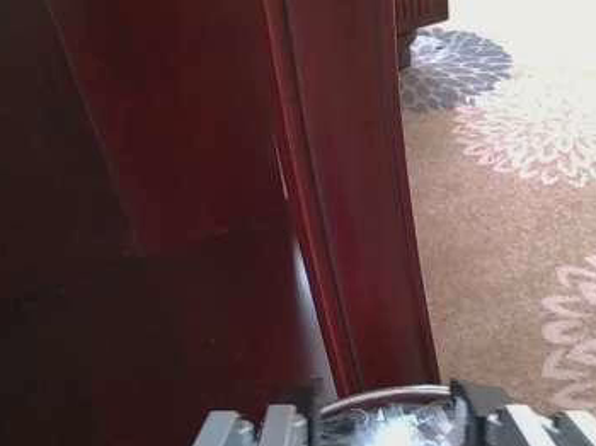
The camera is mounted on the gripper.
The spot at pixel (557,211) vs the spot at pixel (29,368): how much deeper into the scene is the first?
1. 16.2 centimeters
2. 33.2 centimeters

1

The spot at pixel (547,77) vs the spot at pixel (246,191): how much deeper into the scene is the first?
1. 18.5 centimeters
2. 10.3 centimeters
3. 60.2 centimeters
4. 33.4 centimeters

4

The spot at pixel (368,344) vs the red-brown table leg located at (332,126): how much deeper into the scene is the first?
1. 1.6 centimeters
2. 3.3 centimeters
3. 6.6 centimeters

3

